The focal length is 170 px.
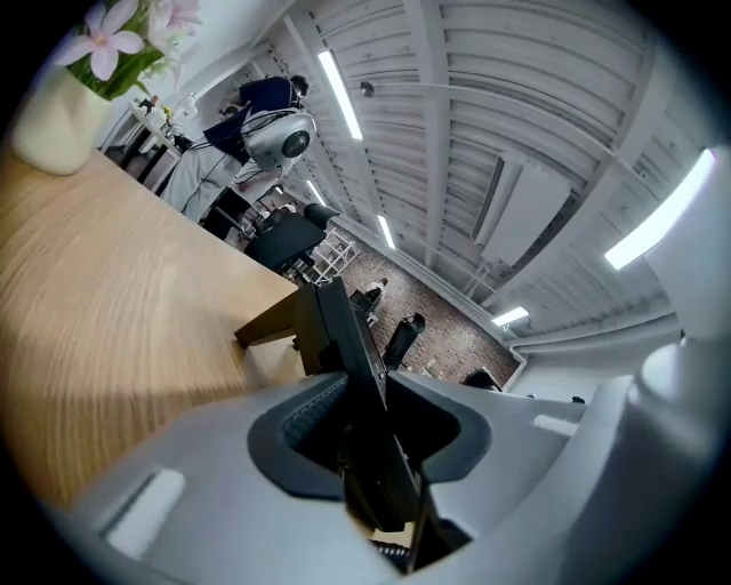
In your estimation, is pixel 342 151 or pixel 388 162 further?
pixel 342 151

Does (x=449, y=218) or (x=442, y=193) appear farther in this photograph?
(x=449, y=218)

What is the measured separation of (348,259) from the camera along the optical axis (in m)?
5.014

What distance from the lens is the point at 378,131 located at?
2173mm

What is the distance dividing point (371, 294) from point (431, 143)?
120.97 inches

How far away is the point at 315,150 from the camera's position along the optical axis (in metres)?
3.431

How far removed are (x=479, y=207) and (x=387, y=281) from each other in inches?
114.40

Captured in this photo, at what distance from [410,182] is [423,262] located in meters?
2.271

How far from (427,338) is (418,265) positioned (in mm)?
1942

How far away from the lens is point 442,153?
1676 mm

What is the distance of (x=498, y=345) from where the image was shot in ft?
11.725

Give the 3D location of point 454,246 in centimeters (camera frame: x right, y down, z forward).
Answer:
(185.9, -92.9, 328.8)

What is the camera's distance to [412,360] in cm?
391.1

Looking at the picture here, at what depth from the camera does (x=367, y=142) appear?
8.314 feet

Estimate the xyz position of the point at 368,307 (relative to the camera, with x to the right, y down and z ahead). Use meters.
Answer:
(0.080, 0.373, 3.701)

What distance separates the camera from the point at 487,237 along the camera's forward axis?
2.070 metres

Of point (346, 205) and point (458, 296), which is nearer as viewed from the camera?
point (458, 296)
